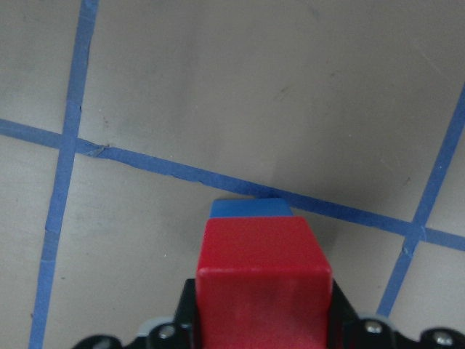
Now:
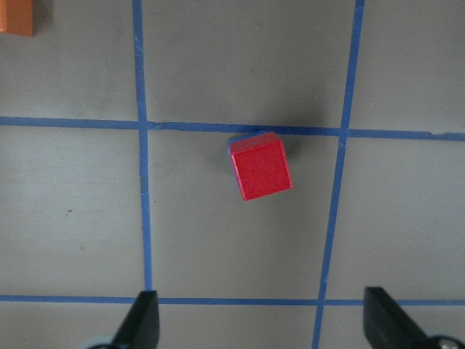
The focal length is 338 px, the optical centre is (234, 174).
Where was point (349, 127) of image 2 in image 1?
[427, 225]
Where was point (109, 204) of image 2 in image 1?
out of view
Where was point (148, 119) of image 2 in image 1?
[80, 135]
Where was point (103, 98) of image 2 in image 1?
[7, 80]
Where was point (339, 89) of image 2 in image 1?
[426, 156]
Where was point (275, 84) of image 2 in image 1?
[317, 124]
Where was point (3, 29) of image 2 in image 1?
out of view
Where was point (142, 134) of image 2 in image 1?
[65, 158]
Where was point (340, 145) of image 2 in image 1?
[404, 250]
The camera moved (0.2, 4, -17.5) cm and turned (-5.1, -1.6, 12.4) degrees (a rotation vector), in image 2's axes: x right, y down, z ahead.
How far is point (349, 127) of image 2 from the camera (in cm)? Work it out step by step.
In image 1: (427, 225)
Lens distortion: small
Corrected for the turn = (427, 225) rotated by (5.1, 1.6, -12.4) degrees = (442, 151)
Disparity in x = 442 - 349 = 93 px
Pixels from centre = 442 - 234 = 208 px
Depth = (focal length * move right - pixels from centre * move ahead) / disparity = (338 * 0.2 - 208 * (-17.5)) / 93 = (67.6 - (-3640)) / 93 = 3707.6 / 93 = 39.9 cm
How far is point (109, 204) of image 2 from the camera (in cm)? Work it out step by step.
In image 1: out of view, so can't triangulate
Estimated depth ≈ 41.7 cm
